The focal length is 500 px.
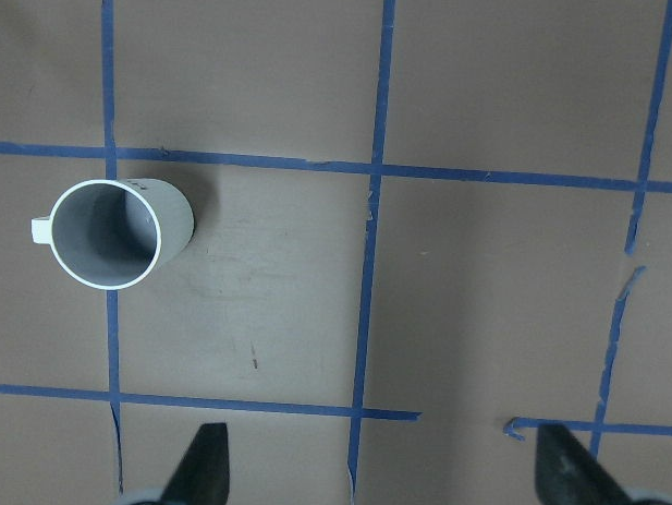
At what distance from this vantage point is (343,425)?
505 mm

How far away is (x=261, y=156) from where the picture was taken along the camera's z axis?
1.498 feet

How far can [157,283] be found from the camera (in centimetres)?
48.2

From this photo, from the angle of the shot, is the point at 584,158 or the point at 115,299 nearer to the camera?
the point at 584,158

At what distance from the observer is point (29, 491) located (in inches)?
20.61

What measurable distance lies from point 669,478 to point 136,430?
0.544 m

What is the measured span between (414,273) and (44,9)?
15.76 inches

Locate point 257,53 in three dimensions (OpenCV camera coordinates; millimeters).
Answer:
(-68, -173, 441)

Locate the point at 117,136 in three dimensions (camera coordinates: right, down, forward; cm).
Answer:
(-19.7, -10.4, 45.7)

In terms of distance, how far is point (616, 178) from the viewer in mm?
454

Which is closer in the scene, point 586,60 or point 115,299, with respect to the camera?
point 586,60

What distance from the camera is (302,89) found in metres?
0.446

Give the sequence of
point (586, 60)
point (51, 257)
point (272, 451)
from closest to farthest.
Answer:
point (586, 60) → point (51, 257) → point (272, 451)

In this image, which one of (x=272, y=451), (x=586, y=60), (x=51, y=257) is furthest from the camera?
(x=272, y=451)

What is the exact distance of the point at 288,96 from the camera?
447mm

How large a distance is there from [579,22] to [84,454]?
0.621 meters

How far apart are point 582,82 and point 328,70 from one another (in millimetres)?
222

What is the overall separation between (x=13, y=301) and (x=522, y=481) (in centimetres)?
53.5

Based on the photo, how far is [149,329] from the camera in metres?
0.490

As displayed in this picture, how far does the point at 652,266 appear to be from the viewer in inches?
18.46

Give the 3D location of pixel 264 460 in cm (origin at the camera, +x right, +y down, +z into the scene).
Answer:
(-7.3, 21.2, 51.4)

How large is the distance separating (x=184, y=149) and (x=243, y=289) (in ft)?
0.455

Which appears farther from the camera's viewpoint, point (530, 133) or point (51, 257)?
point (51, 257)
